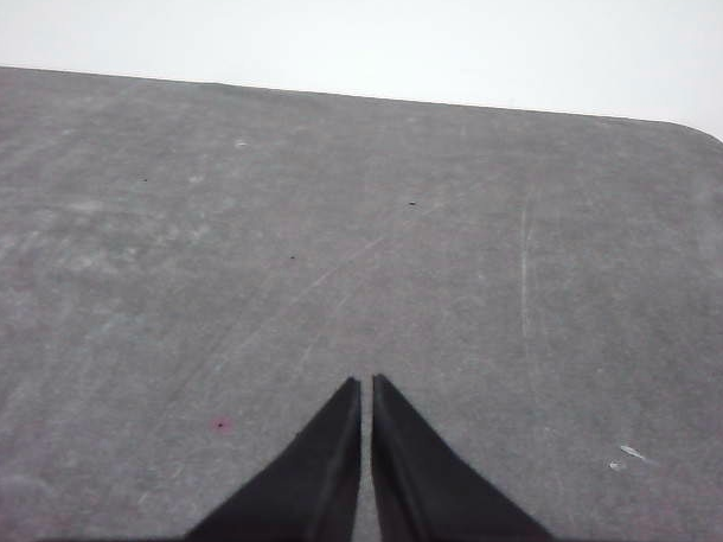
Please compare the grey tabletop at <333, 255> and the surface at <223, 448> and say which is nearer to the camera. The closer one is the surface at <223, 448>.
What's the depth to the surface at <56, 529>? 20.7 cm.
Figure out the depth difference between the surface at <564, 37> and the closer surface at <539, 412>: That's about 36.2 cm.
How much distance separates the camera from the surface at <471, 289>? It's roughly 35.7 cm from the lens.
